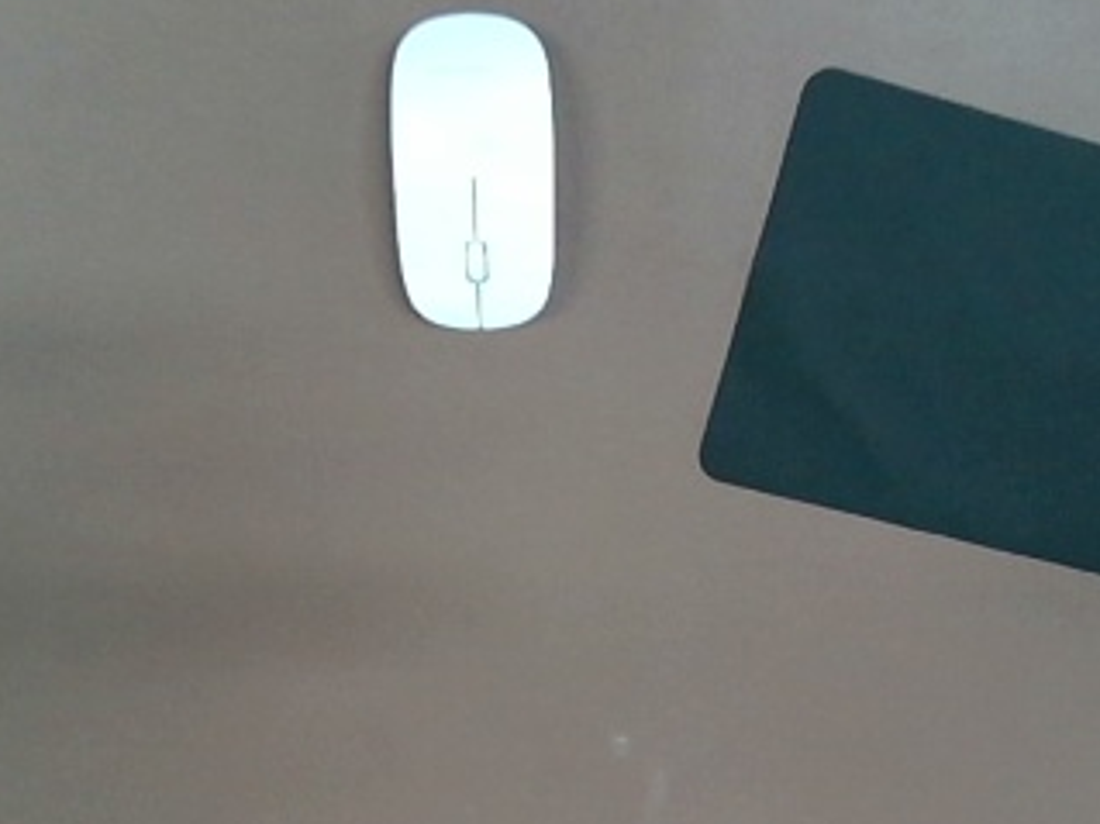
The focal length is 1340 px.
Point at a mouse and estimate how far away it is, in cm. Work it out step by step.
Pixel: (474, 77)
Edge pixels: (472, 12), (472, 329)
Span in pixels = 329 − 12 = 317 px
True span ≈ 11.4 cm
Depth = focal length × true span / span in pixels = 1340 × 11.4 / 317 = 48.2 cm
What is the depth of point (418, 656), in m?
0.56
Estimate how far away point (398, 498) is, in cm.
53.8
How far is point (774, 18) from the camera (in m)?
0.49
